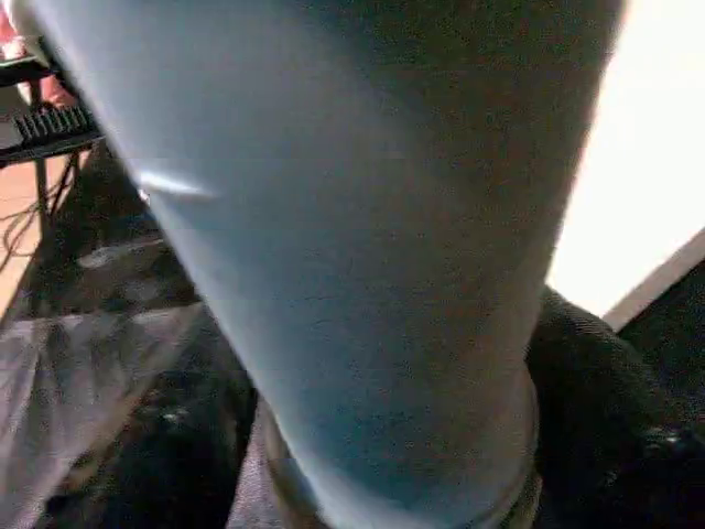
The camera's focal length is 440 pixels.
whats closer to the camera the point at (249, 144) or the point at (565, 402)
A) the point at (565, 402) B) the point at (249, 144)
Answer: B)
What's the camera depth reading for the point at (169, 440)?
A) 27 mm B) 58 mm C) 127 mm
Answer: B)
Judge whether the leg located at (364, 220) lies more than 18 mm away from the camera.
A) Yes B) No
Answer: A)
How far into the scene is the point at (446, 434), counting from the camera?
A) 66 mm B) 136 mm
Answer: A)
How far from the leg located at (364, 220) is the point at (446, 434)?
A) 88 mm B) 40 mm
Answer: B)
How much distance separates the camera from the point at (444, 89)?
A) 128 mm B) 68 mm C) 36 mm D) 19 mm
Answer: C)
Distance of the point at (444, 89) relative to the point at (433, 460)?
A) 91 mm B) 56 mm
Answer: B)
